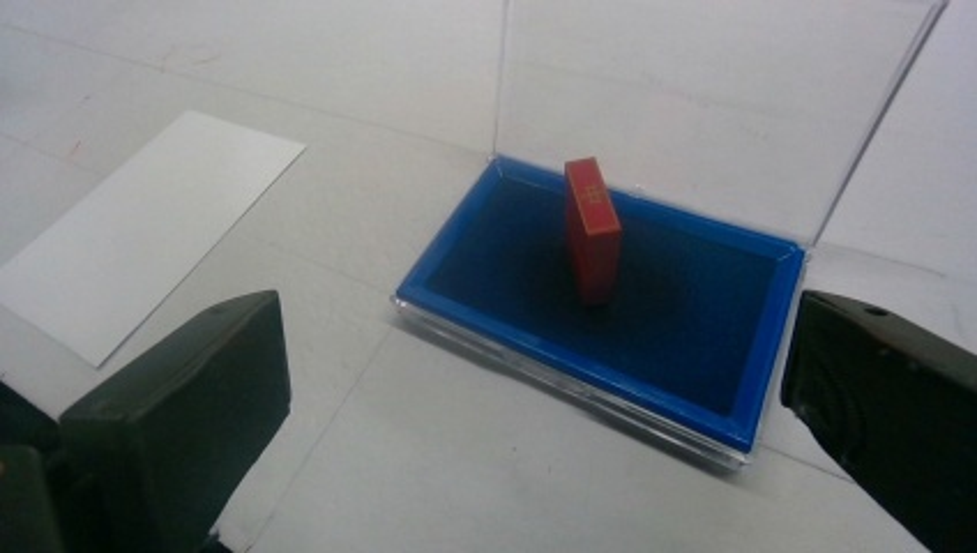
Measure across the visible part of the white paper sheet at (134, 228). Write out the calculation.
Actual size: about 14.5 cm
Endpoints: (39, 328), (234, 125)
Size in pixels = sqrt((234 - 39)^2 + (328 - 125)^2) = 281 px
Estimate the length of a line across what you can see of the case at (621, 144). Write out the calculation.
Actual size: about 15.2 cm
Endpoints: (497, 91), (821, 230)
Size in pixels = sqrt((821 - 497)^2 + (230 - 91)^2) = 353 px
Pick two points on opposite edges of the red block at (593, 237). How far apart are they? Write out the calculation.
Actual size: about 5.1 cm
Endpoints: (591, 157), (596, 302)
Size in pixels = sqrt((596 - 591)^2 + (302 - 157)^2) = 145 px
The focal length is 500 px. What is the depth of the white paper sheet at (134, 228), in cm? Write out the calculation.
Distance from the camera = focal length * actual size / size in pixels = 500 * 14.5 / 281 = 25.8 cm
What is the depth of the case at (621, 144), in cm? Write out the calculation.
Distance from the camera = focal length * actual size / size in pixels = 500 * 15.2 / 353 = 21.5 cm
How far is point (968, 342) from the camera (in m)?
0.175
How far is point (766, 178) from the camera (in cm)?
21.5
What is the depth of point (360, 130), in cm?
28.4
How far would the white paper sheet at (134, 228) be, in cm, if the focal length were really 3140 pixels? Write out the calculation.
Distance from the camera = focal length * actual size / size in pixels = 3140 * 14.5 / 281 = 162.0 cm
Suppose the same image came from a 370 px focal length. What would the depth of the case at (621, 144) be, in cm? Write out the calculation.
Distance from the camera = focal length * actual size / size in pixels = 370 * 15.2 / 353 = 15.9 cm
